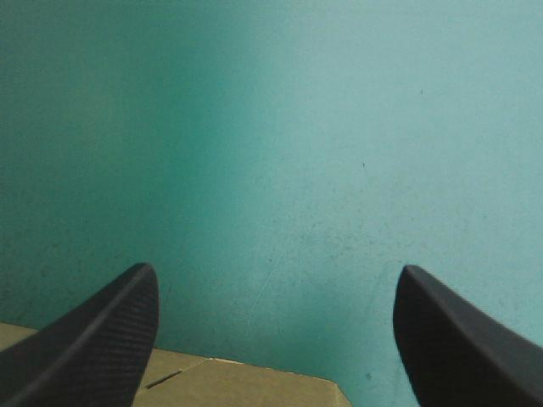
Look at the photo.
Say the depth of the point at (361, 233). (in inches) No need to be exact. I'd say 14 in.
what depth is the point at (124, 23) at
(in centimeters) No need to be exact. Around 46 cm.
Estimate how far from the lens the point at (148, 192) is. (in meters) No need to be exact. Maybe 0.40 m.
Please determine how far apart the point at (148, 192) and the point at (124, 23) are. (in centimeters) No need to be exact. It's about 20 cm.
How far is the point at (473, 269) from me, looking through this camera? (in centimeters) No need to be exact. Its depth is about 34 cm.
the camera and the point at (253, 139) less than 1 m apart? Yes.
